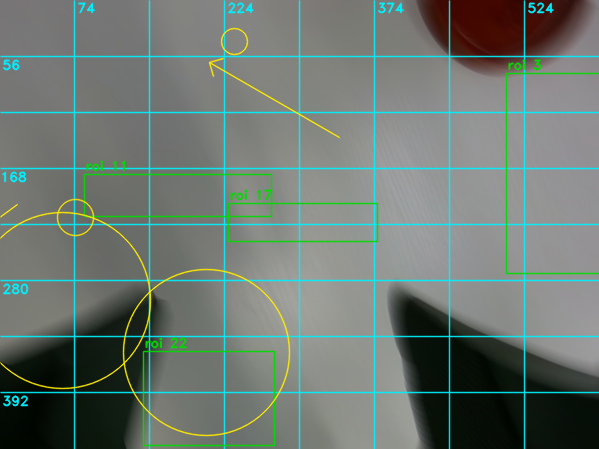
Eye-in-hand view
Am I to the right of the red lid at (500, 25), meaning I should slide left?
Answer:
nope
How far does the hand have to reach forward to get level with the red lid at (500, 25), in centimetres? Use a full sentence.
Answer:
Along where the gripper points, the separation between its tips and the red lid at (500, 25) is 22.5cm.
